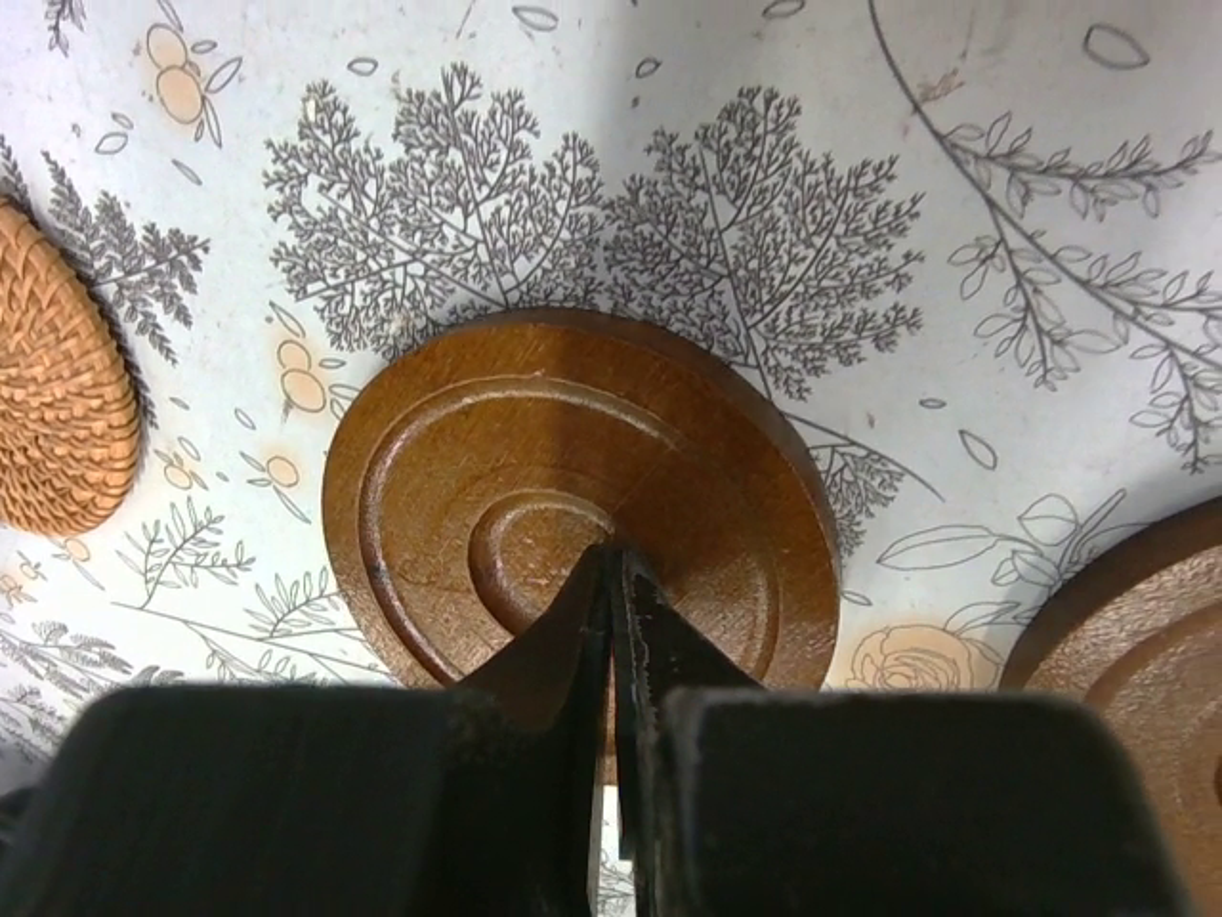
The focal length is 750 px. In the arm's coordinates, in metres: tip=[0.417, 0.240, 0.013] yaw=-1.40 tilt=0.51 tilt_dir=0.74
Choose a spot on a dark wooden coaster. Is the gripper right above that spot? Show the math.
Dark wooden coaster: at (541, 434)
Going straight down, the gripper lands at: (623, 544)
Error right in the image: about -0.013 m
Error up in the image: about 0.028 m
Image right, in the arm's axes = (cos(yaw), sin(yaw)) = (cos(-1.40), sin(-1.40)) = (0.170, -0.985)
Image up, in the arm's axes = (-sin(yaw), cos(yaw)) = (0.985, 0.170)
Move = error right * image right + error up * image up = -0.013 * (0.170, -0.985) + 0.028 * (0.985, 0.170) = (0.025, 0.018) m
Target = tip + move = (0.417, 0.240) + (0.025, 0.018) = (0.442, 0.258) m
Distance to move = sqrt(0.025^2 + 0.018^2) = 0.031 m
Lined up (within 0.02 m)? 0.031 >= 0.02, so no
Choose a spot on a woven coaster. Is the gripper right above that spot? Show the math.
Woven coaster: at (69, 425)
Going straight down, the gripper lands at: (623, 544)
Error right in the image: about -0.137 m
Error up in the image: about 0.014 m
Image right, in the arm's axes = (cos(yaw), sin(yaw)) = (cos(-1.40), sin(-1.40)) = (0.170, -0.985)
Image up, in the arm's axes = (-sin(yaw), cos(yaw)) = (0.985, 0.170)
Move = error right * image right + error up * image up = -0.137 * (0.170, -0.985) + 0.014 * (0.985, 0.170) = (-0.010, 0.137) m
Target = tip + move = (0.417, 0.240) + (-0.010, 0.137) = (0.407, 0.377) m
Distance to move = sqrt((-0.010)^2 + 0.137^2) = 0.137 m
Lined up (within 0.02 m)? 0.137 >= 0.02, so no
